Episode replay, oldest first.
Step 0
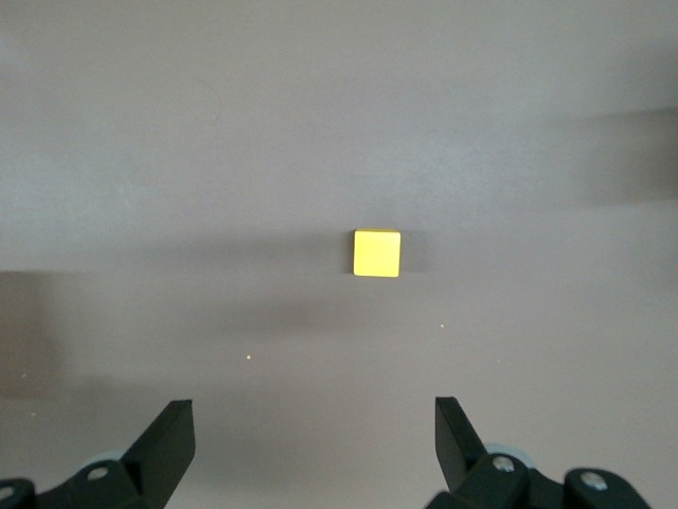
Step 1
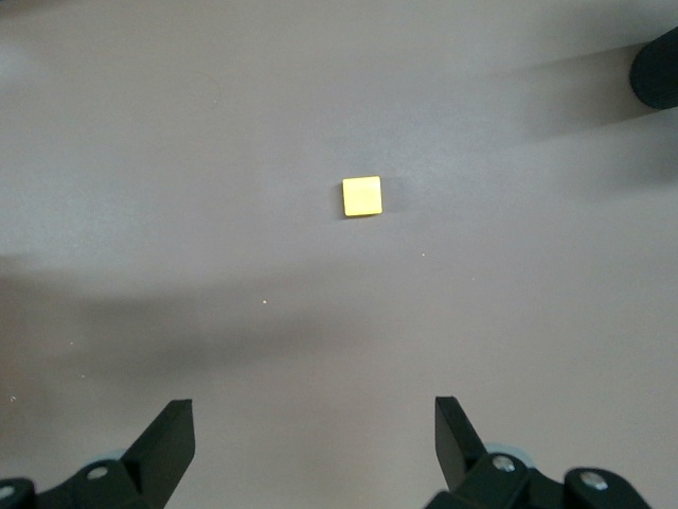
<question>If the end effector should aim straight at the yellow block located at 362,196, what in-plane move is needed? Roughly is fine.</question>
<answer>Right: 43 millimetres and up: 94 millimetres</answer>
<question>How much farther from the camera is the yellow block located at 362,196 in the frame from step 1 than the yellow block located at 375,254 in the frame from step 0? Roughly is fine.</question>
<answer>102 millimetres</answer>
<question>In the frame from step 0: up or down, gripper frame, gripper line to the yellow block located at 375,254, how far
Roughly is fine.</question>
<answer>Up: 28 millimetres</answer>
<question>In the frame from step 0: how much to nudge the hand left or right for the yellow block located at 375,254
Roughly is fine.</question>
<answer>Right: 51 millimetres</answer>
